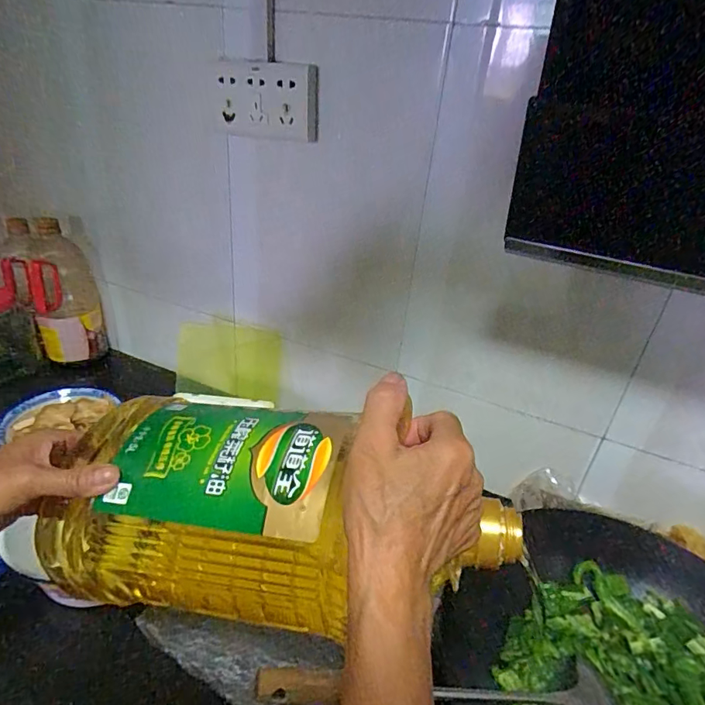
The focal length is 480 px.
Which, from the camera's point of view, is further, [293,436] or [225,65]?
[225,65]

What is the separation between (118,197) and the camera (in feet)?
3.043

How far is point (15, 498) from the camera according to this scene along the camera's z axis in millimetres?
321

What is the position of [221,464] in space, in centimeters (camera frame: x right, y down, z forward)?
(-9.3, 8.0, 34.0)

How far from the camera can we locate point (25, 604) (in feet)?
1.748

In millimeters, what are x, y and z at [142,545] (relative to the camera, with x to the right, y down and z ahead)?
(-166, 152, 377)

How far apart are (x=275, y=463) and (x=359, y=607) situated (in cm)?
13.4

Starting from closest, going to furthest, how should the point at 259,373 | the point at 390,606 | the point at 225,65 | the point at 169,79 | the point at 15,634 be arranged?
1. the point at 390,606
2. the point at 15,634
3. the point at 225,65
4. the point at 169,79
5. the point at 259,373

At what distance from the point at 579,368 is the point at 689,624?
0.298 meters

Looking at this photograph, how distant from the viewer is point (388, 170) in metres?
0.707

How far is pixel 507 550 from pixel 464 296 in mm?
414

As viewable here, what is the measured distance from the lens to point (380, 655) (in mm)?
210

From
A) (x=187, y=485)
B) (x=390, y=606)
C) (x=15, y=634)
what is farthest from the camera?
(x=15, y=634)

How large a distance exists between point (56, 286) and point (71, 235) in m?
0.097

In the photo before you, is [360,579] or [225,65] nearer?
[360,579]

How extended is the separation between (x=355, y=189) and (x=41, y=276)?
596 mm

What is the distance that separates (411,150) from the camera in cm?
66.6

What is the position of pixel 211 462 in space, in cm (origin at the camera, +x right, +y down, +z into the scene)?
(-10.1, 7.9, 34.2)

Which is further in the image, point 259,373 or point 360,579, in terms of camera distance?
point 259,373

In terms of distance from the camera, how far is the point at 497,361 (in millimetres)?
684

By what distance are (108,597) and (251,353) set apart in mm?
513

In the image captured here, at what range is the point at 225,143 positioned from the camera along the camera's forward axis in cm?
70.8

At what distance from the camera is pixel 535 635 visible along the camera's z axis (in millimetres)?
462
